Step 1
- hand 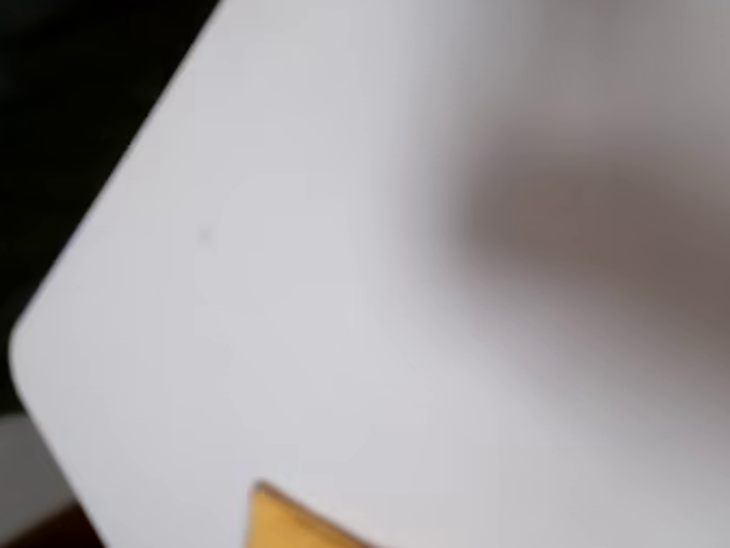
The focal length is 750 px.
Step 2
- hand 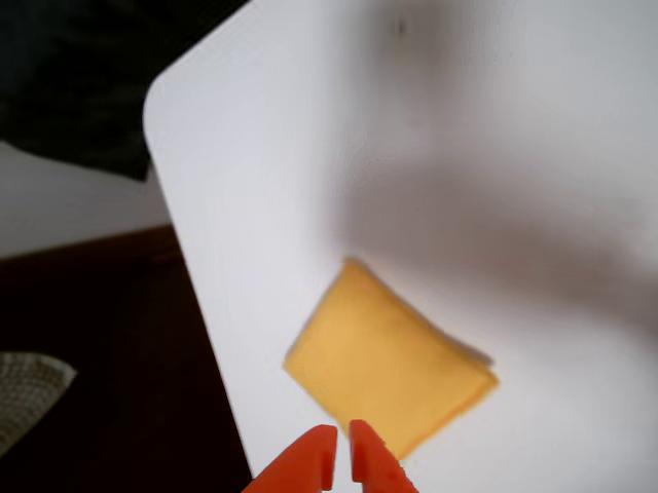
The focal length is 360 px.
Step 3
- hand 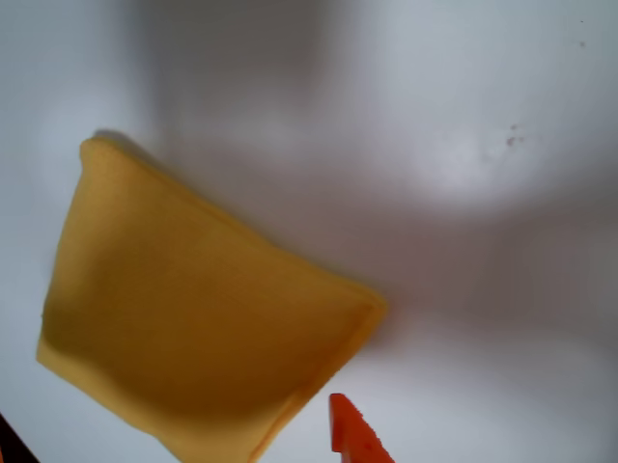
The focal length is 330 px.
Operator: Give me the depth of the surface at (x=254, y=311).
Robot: Looks like 0.122 meters.
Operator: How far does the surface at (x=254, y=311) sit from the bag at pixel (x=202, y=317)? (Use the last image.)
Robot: About 0.020 meters, straight-line.
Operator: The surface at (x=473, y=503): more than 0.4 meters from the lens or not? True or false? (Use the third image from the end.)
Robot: False
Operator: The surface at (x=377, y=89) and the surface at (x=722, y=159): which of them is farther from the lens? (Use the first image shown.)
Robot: My answer is the surface at (x=377, y=89).
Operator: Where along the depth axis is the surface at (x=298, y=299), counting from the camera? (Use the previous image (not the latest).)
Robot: 0.221 meters or so.
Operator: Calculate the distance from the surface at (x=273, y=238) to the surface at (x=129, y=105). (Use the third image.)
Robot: I get 0.060 meters.
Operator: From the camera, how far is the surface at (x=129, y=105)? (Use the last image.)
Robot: 0.102 meters or so.
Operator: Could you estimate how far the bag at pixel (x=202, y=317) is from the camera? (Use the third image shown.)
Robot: Approximately 0.126 meters.
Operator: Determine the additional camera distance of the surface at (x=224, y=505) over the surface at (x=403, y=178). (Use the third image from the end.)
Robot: About 0.079 meters further away.
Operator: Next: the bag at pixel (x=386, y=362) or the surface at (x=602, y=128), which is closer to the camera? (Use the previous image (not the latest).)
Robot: The surface at (x=602, y=128), by the look of it.
